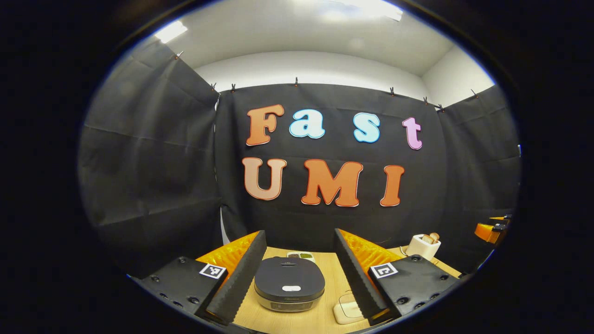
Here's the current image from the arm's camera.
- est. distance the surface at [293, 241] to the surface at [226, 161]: 81.2 centimeters
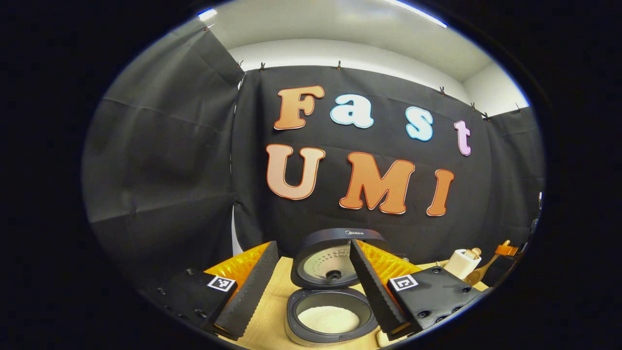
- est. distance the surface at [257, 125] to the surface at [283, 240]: 81.8 centimeters
